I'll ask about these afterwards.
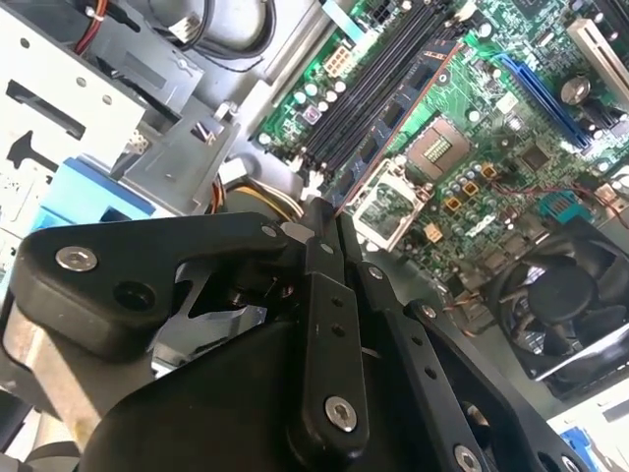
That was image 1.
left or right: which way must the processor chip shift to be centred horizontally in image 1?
left
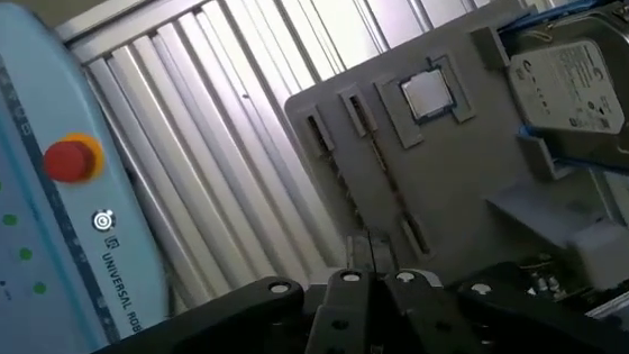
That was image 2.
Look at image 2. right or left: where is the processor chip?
right
